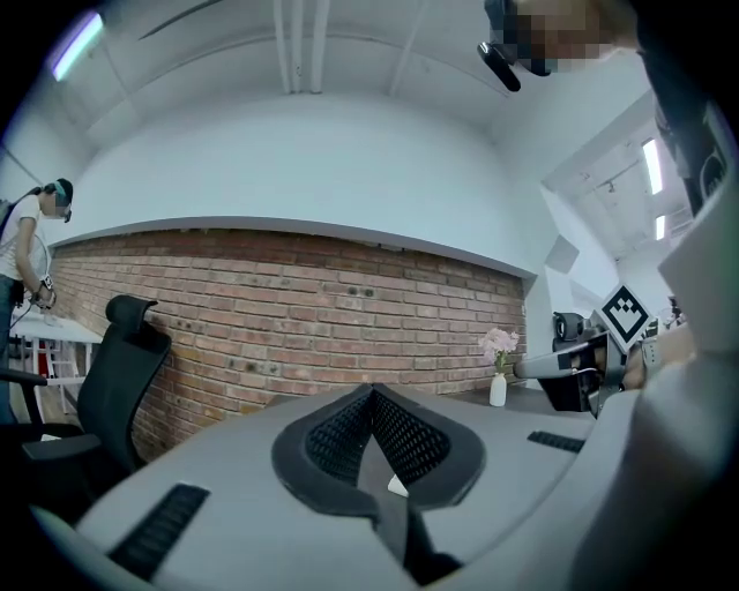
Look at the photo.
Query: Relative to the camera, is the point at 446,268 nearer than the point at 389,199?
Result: no
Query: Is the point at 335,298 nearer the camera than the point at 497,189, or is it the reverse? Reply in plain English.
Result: Looks like the point at 335,298.
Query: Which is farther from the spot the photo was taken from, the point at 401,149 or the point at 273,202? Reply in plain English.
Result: I'd go with the point at 401,149.
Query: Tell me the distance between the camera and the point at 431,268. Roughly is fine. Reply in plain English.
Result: About 86 cm.
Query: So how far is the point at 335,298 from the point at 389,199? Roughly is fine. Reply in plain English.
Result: Around 51 cm, point to point.
